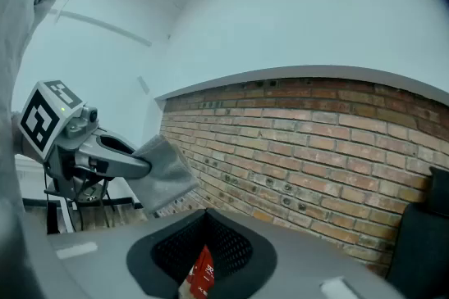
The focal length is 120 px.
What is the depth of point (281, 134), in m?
0.548
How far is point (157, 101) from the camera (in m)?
1.409
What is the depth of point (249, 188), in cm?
63.7
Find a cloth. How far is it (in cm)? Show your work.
Position in the image: (170, 179)
Endpoints: (140, 147), (175, 199)
Span in the image = sqrt((175 - 140)^2 + (199 - 147)^2) = 63 px
Actual span: about 9.7 cm
Distance = focal length * actual span / span in the image = 120 * 9.7 / 63 = 18.5 cm
